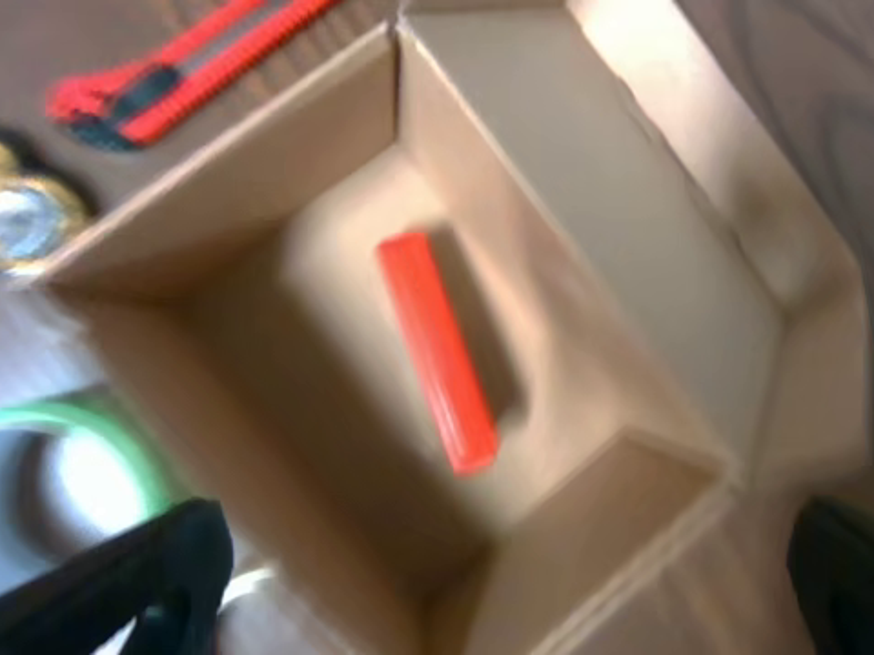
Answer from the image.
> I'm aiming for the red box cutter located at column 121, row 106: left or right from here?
left
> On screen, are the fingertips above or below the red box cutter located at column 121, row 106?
below
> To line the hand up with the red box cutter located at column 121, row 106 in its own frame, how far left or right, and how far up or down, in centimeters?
left: 18; up: 5
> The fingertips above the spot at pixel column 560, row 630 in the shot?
yes
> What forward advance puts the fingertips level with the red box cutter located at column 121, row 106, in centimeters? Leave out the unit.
21
